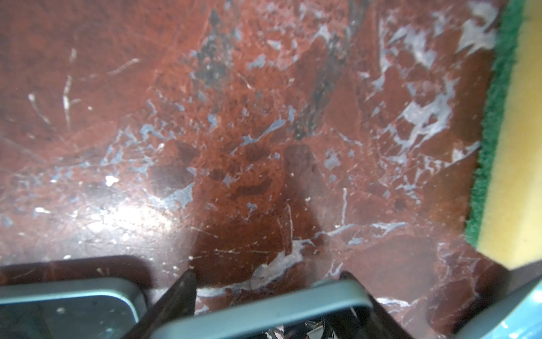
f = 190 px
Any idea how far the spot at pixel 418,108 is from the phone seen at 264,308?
Roughly 99 mm
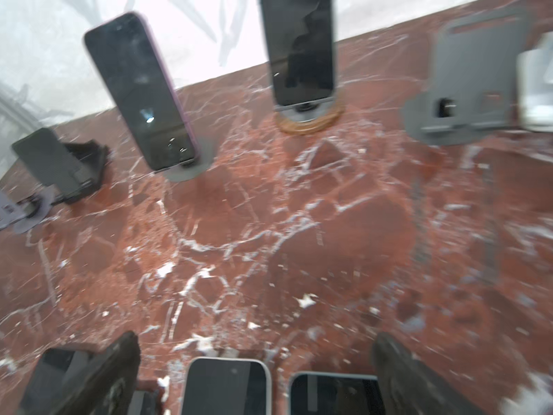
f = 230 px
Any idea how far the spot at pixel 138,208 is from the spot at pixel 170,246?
Roughly 96 mm
